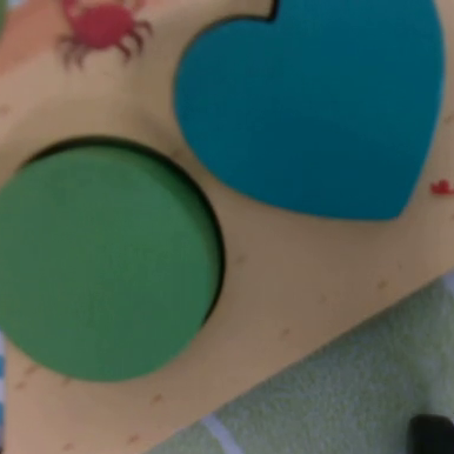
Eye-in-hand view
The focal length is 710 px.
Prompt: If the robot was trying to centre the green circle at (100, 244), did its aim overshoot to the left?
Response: no

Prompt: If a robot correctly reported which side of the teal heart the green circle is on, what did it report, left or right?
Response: left

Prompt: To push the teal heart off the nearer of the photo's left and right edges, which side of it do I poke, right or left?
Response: left

